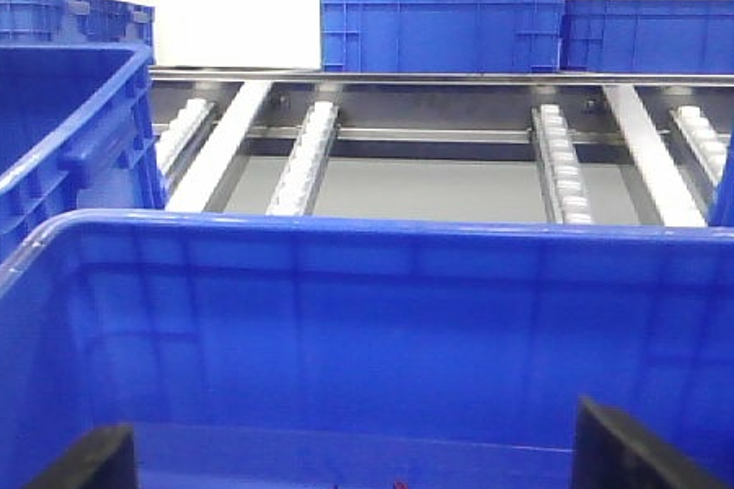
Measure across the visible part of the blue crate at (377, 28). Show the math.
True size ~ 39.3 cm
Edge pixels: (322, 28), (560, 28)
Size in pixels = 560 - 322 = 238 px
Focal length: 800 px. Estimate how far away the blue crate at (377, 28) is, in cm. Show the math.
Distance from the camera = focal length * true size / size in pixels = 800 * 39.3 / 238 = 132.1 cm
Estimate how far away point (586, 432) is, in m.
0.110
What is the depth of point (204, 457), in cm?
50.8
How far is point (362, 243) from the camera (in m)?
0.441
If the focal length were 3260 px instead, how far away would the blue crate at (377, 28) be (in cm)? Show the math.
Distance from the camera = focal length * true size / size in pixels = 3260 * 39.3 / 238 = 538.3 cm
